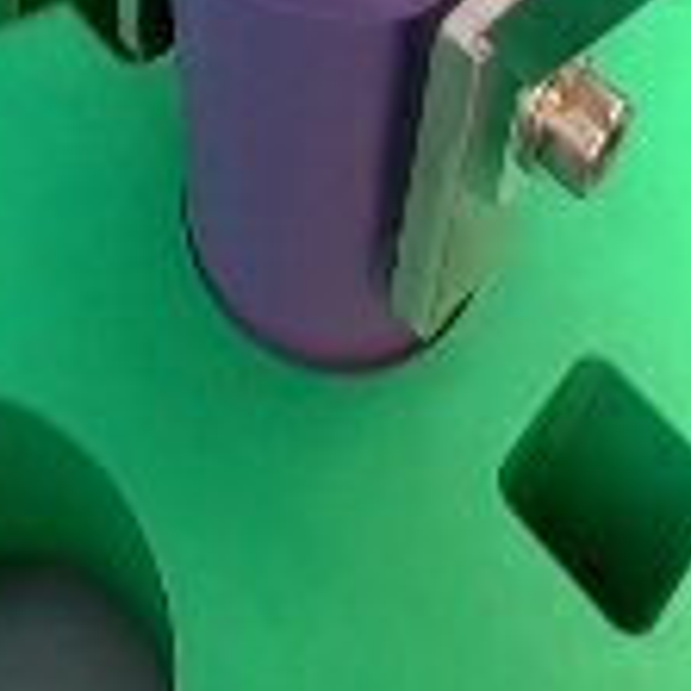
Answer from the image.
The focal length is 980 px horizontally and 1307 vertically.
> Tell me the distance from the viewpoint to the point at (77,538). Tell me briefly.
That's 173 millimetres.
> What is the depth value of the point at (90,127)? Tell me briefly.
170 millimetres.
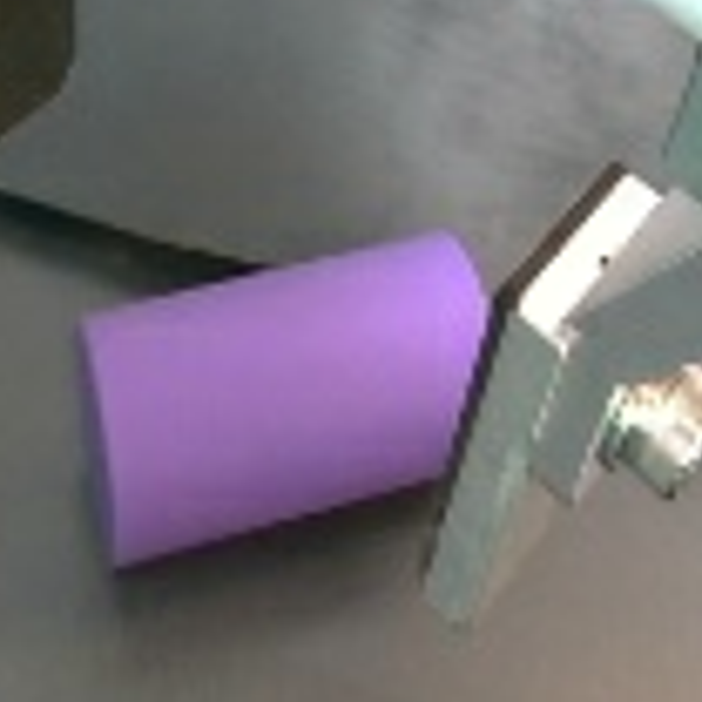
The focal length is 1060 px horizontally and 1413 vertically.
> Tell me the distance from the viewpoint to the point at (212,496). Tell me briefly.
That's 256 millimetres.
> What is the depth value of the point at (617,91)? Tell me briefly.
325 millimetres.
